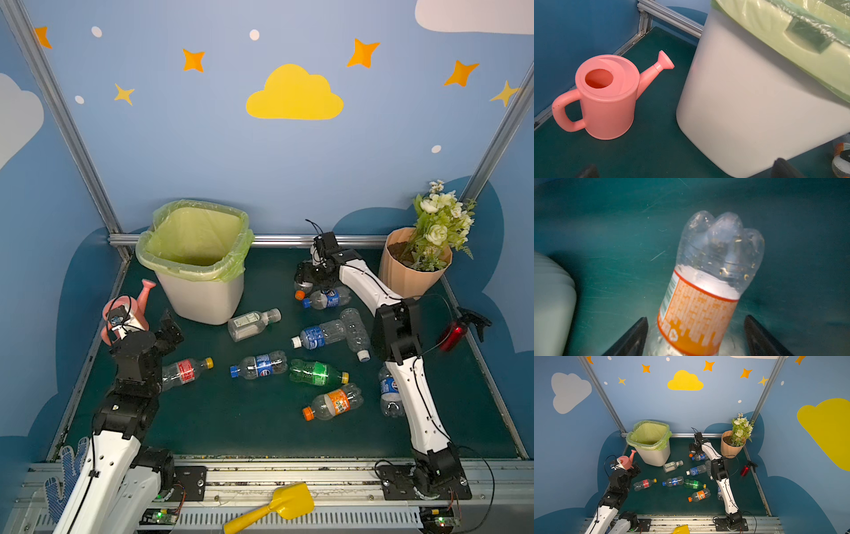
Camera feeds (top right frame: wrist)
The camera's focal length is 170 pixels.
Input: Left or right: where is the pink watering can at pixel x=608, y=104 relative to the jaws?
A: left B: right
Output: A
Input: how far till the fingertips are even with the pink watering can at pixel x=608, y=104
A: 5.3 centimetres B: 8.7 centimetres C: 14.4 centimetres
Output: C
